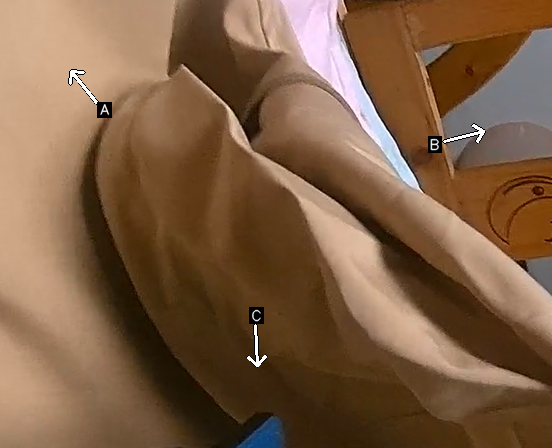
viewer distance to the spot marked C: 16.5 cm
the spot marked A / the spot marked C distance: 10.9 cm
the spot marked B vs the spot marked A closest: the spot marked A
